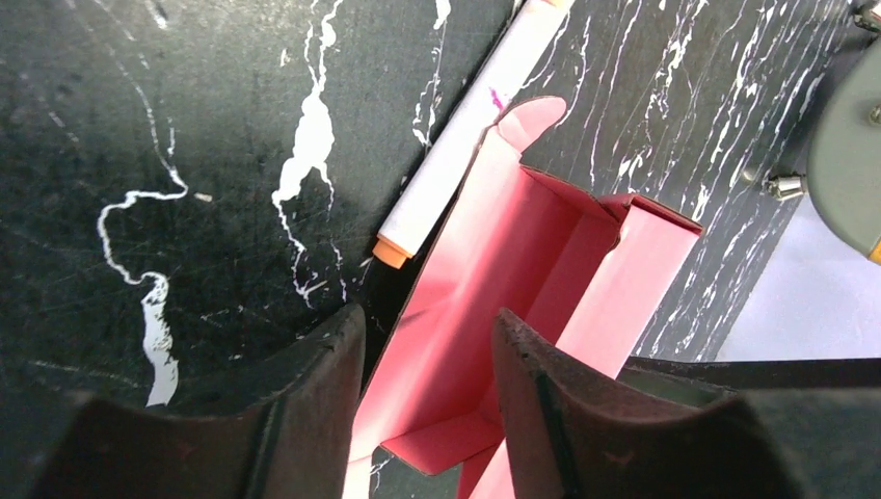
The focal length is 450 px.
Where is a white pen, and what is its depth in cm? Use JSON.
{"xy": [414, 215], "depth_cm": 13.8}
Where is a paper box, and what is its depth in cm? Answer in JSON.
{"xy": [552, 254], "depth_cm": 16.9}
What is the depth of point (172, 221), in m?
0.10
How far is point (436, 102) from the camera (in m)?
0.13
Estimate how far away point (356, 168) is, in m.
0.13
